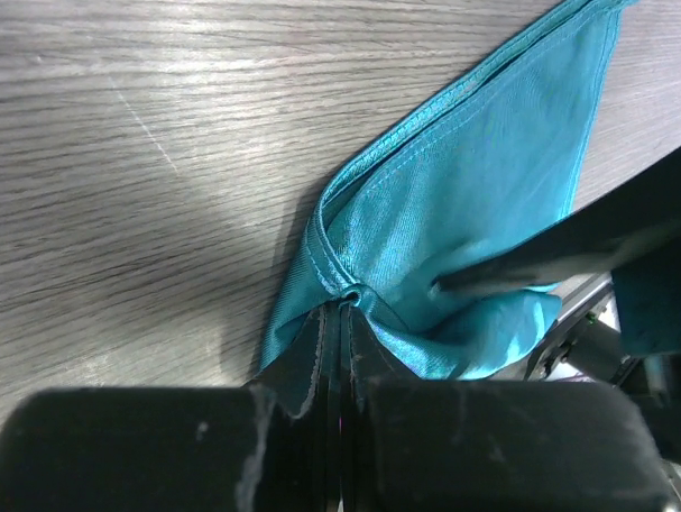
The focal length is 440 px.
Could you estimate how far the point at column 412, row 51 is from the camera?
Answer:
12.2 cm
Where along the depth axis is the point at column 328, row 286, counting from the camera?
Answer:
13.9 cm
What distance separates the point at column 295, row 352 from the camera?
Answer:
9.8 cm
